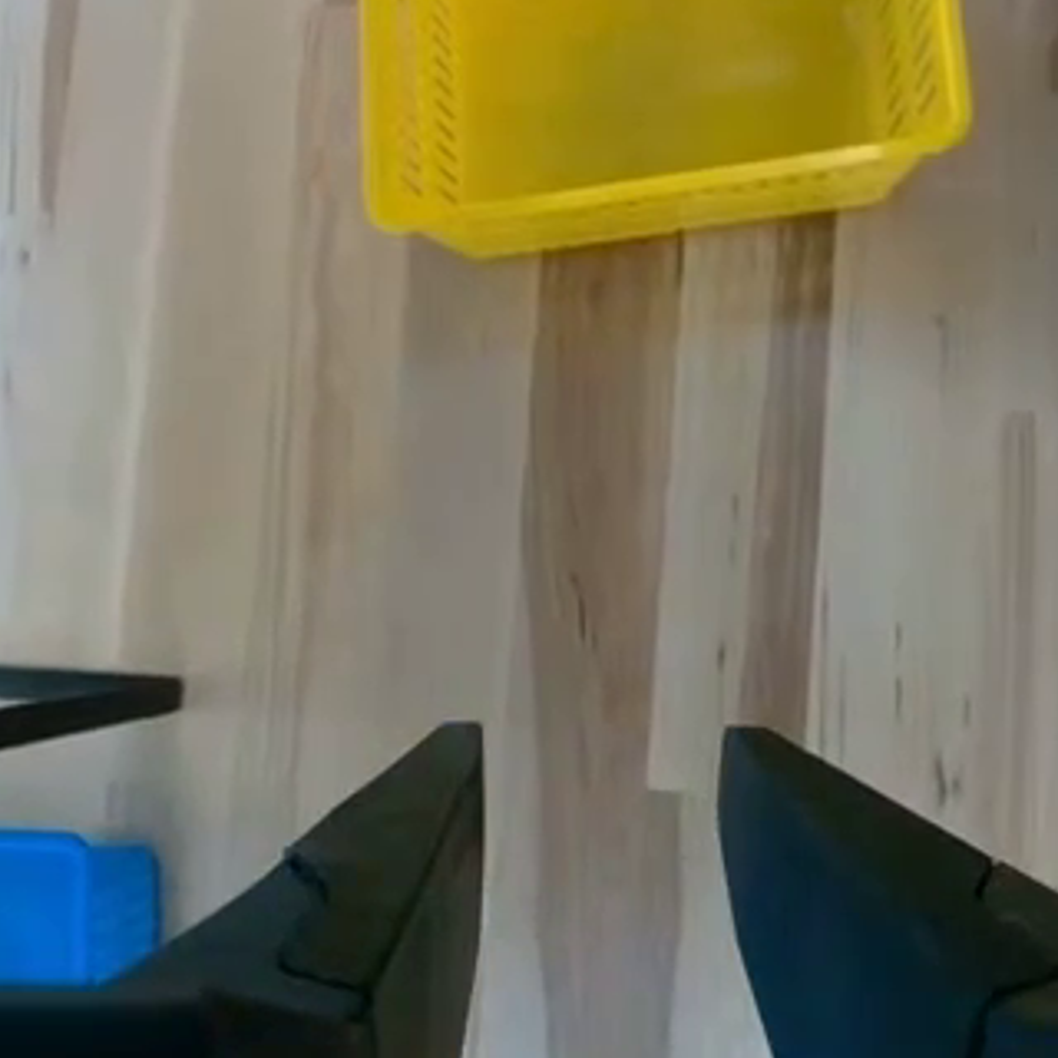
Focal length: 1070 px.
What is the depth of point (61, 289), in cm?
38.0
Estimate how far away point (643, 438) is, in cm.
32.9
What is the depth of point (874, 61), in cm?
32.1
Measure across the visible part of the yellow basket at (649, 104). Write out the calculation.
Actual size ≈ 15.7 cm
Edges: (362, 123), (970, 123)
Size in the image = 970 - 362 = 608 px
